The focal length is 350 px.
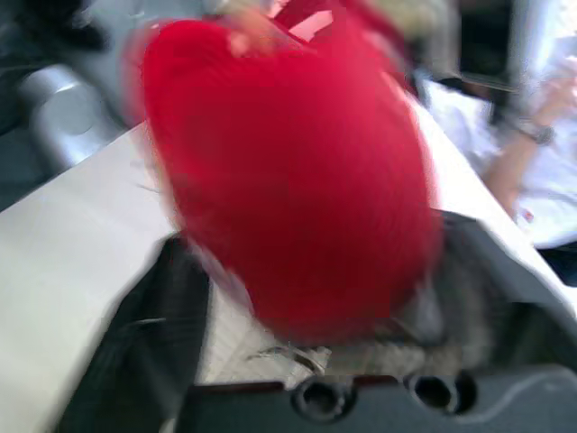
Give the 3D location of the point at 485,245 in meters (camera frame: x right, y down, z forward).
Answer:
(0.041, 0.006, 0.073)

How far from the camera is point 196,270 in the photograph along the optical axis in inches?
3.00

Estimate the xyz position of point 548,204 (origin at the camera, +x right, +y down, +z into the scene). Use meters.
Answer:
(0.604, -0.029, 0.811)

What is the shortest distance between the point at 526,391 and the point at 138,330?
6.3cm

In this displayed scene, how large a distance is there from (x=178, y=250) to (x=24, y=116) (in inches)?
19.07

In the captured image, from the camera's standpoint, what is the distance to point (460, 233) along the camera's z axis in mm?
76

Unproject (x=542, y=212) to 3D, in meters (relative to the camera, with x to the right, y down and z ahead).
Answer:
(0.591, -0.010, 0.813)

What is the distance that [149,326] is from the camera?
0.209ft

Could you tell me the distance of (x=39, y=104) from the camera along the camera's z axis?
422 millimetres

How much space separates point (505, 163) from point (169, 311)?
3.004 ft

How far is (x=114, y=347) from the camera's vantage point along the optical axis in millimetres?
61

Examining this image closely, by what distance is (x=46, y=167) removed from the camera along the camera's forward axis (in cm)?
49.9

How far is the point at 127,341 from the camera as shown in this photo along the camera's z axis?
6.1 centimetres

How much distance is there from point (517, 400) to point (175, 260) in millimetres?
65

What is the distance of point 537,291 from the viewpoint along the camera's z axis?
65 mm

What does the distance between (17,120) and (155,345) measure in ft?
1.667

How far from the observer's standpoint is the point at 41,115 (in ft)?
1.401

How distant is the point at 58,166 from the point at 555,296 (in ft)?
1.839
